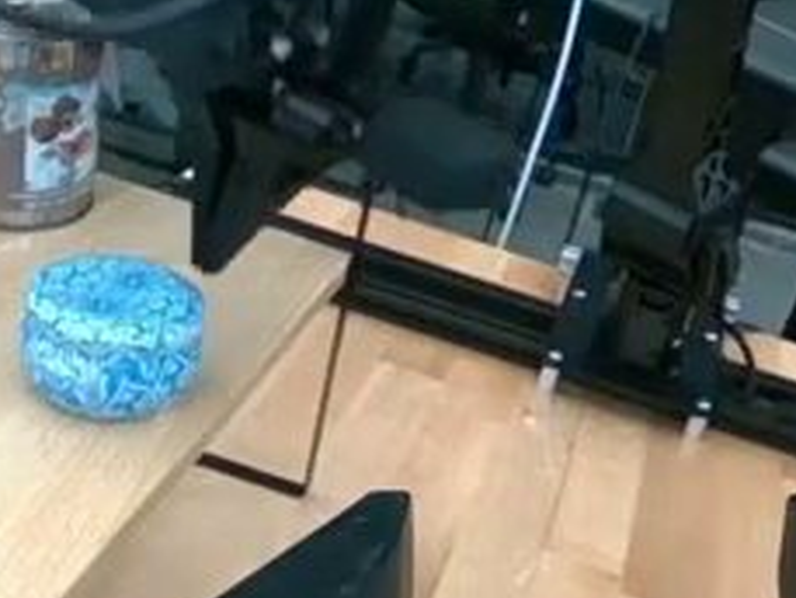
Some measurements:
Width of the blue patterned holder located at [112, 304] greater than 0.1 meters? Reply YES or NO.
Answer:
NO.
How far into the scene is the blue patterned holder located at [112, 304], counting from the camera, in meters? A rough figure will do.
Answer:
0.39 meters.
